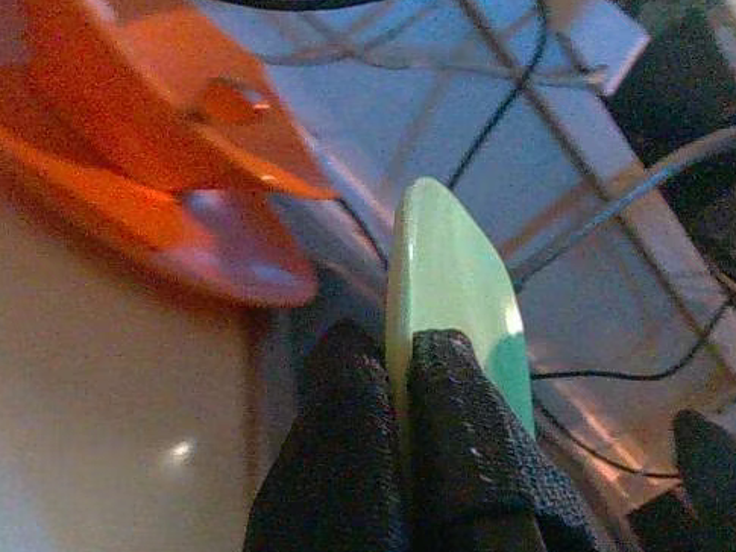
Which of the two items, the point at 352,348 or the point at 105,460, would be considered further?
the point at 105,460

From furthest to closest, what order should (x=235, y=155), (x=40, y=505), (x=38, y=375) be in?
1. (x=235, y=155)
2. (x=38, y=375)
3. (x=40, y=505)

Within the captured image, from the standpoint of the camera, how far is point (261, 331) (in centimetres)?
29.3

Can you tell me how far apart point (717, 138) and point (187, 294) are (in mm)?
434

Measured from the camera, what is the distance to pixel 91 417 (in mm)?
163

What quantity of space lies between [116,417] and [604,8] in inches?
18.49

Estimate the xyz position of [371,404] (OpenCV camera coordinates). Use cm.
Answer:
(0.0, 1.5, 6.9)

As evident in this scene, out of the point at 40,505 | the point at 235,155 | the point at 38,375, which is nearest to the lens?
the point at 40,505

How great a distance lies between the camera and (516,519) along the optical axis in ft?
0.197

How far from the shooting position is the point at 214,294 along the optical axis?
0.274 meters

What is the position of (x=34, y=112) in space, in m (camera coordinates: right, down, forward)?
(-0.133, -0.065, 0.242)

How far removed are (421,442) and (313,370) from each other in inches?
0.67

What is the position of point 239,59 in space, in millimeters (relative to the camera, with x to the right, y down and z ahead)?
(-79, -131, 379)

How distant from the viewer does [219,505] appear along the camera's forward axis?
0.180 m

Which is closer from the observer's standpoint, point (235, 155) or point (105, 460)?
point (105, 460)

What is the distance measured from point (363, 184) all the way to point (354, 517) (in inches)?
20.57

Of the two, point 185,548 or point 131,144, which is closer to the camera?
point 185,548

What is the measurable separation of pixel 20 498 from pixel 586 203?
22.24 inches

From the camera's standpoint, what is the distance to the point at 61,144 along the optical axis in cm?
24.6

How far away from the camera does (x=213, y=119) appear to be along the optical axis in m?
0.248

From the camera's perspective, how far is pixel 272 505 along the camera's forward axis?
63mm

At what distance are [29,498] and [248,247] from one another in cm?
20.3

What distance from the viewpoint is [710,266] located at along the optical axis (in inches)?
25.36
